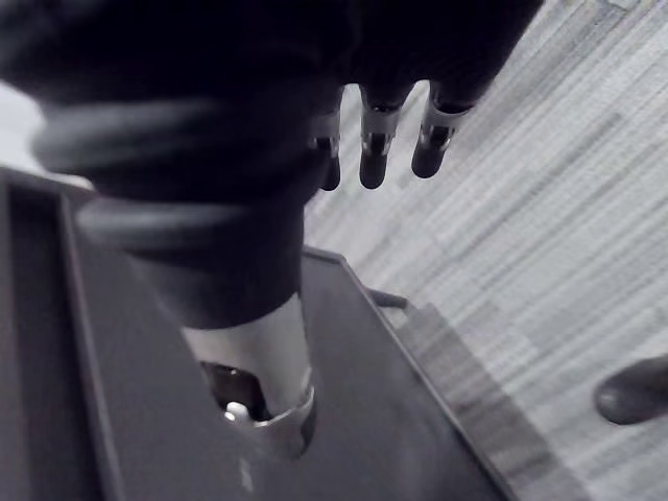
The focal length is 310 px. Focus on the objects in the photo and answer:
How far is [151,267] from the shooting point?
6.1cm

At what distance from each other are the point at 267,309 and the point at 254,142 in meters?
0.033

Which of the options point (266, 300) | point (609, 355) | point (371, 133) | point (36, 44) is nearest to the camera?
point (36, 44)

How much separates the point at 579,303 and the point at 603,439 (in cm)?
31.8

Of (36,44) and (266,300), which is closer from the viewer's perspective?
(36,44)

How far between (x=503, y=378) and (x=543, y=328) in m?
0.149

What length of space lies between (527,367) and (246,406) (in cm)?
70.8

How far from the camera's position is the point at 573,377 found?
0.586 meters

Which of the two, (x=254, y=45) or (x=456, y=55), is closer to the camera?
(x=254, y=45)

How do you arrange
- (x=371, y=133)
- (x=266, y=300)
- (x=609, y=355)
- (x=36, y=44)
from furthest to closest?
(x=609, y=355) > (x=371, y=133) > (x=266, y=300) > (x=36, y=44)

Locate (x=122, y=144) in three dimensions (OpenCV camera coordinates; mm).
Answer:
(-31, -18, 48)

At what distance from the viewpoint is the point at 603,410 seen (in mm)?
586

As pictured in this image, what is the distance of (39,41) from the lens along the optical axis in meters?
0.041

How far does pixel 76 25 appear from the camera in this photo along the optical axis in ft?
0.132

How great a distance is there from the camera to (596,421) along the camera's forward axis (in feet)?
1.979

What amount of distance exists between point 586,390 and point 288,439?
0.729m

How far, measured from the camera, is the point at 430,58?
0.272 feet

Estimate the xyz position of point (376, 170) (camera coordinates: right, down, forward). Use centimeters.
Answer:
(2.9, -5.2, 17.9)

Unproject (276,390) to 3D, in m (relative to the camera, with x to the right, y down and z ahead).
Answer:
(-0.012, 0.033, 0.079)

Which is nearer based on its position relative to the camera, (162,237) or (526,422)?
(162,237)

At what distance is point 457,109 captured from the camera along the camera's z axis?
123 millimetres

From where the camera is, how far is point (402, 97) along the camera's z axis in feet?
0.348

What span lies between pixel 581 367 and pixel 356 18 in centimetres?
73.7
